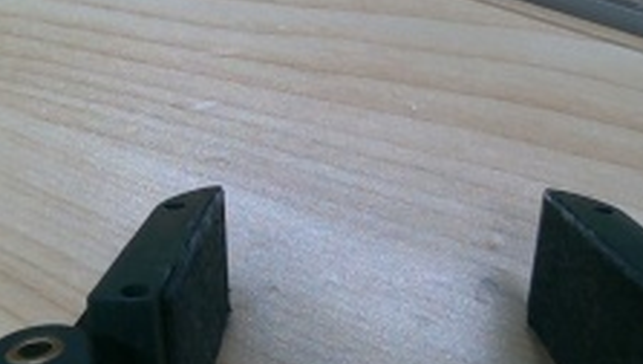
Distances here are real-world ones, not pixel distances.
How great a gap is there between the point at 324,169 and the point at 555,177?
0.044m

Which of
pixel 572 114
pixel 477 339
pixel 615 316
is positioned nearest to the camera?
pixel 615 316

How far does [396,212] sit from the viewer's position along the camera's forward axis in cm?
11.6

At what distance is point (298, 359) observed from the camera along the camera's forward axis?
0.101 metres

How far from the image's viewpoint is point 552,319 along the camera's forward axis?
0.296 ft

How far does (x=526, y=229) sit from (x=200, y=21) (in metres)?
0.084

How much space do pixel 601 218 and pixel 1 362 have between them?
0.072m

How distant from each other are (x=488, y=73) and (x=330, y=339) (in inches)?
2.65

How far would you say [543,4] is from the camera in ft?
0.475

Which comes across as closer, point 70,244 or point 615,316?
point 615,316

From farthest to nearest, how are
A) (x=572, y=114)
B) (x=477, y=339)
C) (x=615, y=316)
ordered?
(x=572, y=114), (x=477, y=339), (x=615, y=316)

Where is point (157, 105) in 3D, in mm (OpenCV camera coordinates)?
(-34, -16, 130)

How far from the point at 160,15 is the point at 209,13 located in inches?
0.44

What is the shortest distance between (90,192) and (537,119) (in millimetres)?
89

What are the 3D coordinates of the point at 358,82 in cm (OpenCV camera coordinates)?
(0.8, -2.1, 13.3)

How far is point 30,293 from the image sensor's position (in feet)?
0.354

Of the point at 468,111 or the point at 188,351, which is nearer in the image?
the point at 188,351

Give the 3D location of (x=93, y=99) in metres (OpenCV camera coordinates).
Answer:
(-0.047, -0.017, 0.131)

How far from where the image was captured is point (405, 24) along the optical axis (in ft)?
0.467

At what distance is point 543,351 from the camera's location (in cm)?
10.2

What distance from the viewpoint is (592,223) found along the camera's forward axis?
0.260ft

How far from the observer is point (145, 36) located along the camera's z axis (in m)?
0.141

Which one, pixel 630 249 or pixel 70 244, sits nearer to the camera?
pixel 630 249
